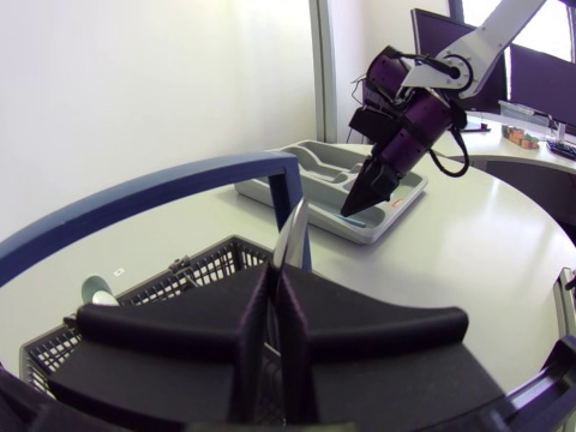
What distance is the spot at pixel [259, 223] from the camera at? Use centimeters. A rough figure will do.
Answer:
48
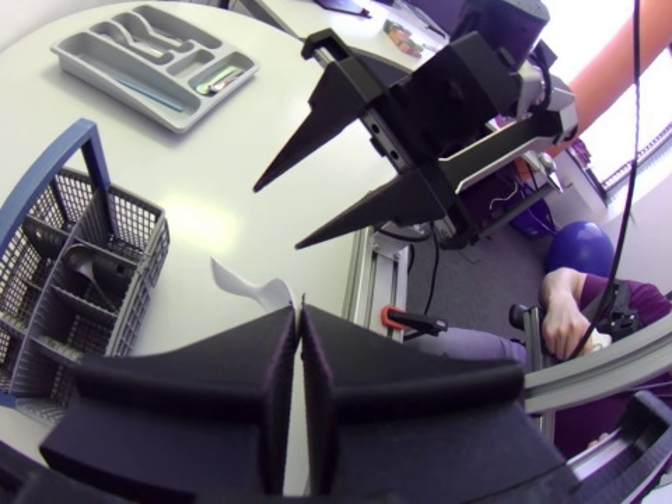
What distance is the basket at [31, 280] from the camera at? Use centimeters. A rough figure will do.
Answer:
22
